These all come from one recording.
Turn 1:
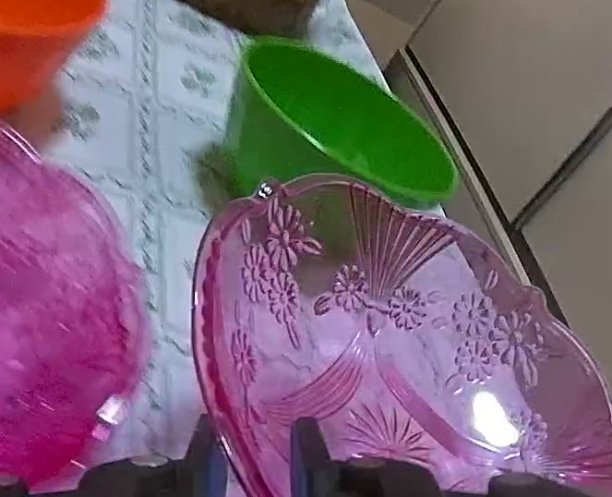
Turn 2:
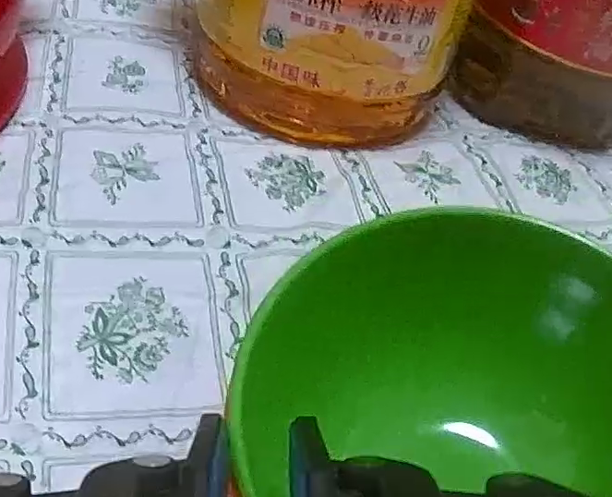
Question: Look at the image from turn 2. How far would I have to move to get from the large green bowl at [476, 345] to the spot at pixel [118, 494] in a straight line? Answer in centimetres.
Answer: Around 17 cm

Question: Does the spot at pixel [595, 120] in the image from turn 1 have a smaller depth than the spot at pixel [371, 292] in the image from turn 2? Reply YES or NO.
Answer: NO

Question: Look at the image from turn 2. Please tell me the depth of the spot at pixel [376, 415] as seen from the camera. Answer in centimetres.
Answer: Around 23 cm

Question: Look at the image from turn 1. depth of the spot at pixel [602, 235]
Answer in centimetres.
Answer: Around 139 cm

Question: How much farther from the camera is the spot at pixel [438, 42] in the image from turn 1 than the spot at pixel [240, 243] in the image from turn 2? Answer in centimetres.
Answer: 173 cm

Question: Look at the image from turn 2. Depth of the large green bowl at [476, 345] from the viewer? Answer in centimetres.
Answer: Around 24 cm

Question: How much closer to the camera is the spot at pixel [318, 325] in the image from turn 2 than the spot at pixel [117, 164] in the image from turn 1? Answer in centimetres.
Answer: 16 cm

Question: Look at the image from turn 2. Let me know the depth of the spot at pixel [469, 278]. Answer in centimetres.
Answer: Around 23 cm

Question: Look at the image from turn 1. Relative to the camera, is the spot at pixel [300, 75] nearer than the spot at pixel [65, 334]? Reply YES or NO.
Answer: NO

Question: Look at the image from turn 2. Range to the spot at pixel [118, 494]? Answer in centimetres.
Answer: Around 9 cm

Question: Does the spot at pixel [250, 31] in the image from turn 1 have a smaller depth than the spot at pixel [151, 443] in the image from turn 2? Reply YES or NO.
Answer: NO

